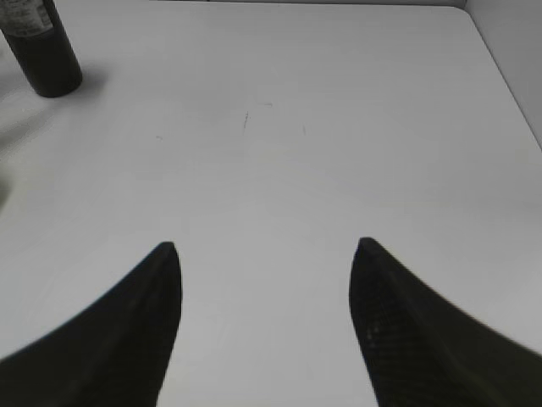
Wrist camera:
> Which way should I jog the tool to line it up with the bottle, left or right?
Left
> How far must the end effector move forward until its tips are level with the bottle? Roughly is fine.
Roughly 36 cm
